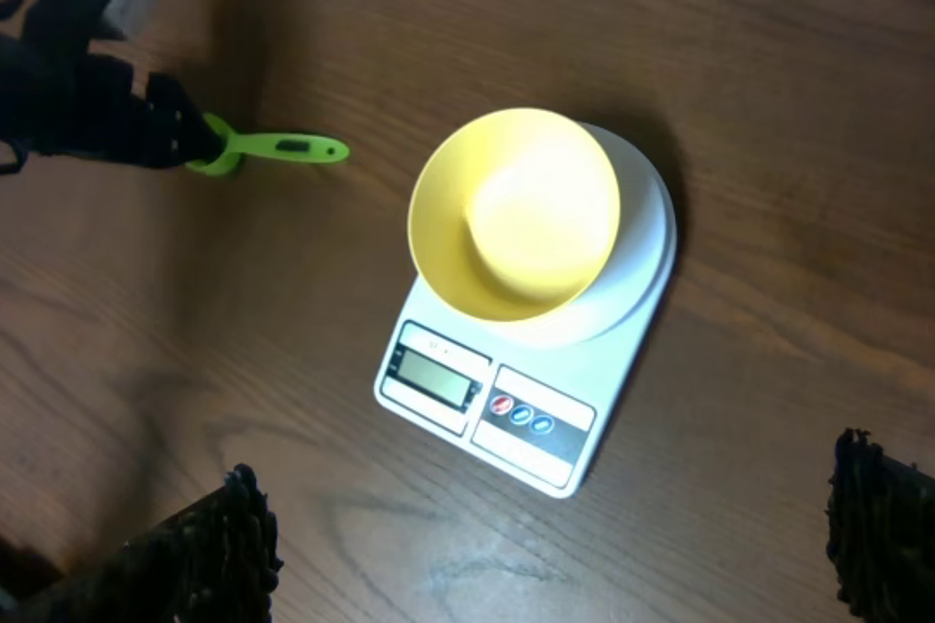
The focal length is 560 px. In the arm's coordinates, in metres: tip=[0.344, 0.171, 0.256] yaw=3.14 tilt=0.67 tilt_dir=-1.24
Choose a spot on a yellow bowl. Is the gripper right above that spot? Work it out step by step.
Yellow bowl: at (513, 215)
Spot straight below the gripper: (642, 450)
Error right in the image ≈ -0.070 m
Error up in the image ≈ 0.140 m
Image right, in the arm's axes = (cos(yaw), sin(yaw)) = (cos(3.14), sin(3.14)) = (-1.000, 0.002)
Image up, in the arm's axes = (-sin(yaw), cos(yaw)) = (-0.002, -1.000)
Move = error right · image right + error up · image up = -0.070 · (-1.000, 0.002) + 0.140 · (-0.002, -1.000) = (0.070, -0.140) m
Target = tip + move = (0.344, 0.171) + (0.070, -0.140) = (0.414, 0.031) m
Length of the move = √(0.070² + (-0.140)²) = 0.157 m
Lined up (within 0.02 m)? 0.157 ≥ 0.02, so no
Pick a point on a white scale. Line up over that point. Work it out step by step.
White scale: at (509, 390)
Spot straight below the gripper: (642, 450)
Error right in the image ≈ -0.080 m
Error up in the image ≈ 0.036 m
Image right, in the arm's axes = (cos(yaw), sin(yaw)) = (cos(3.14), sin(3.14)) = (-1.000, 0.002)
Image up, in the arm's axes = (-sin(yaw), cos(yaw)) = (-0.002, -1.000)
Move = error right · image right + error up · image up = -0.080 · (-1.000, 0.002) + 0.036 · (-0.002, -1.000) = (0.080, -0.036) m
Target = tip + move = (0.344, 0.171) + (0.080, -0.036) = (0.424, 0.135) m
Length of the move = √(0.080² + (-0.036)²) = 0.088 m
Lined up before the move (within 0.02 m)? 0.088 ≥ 0.02, so no
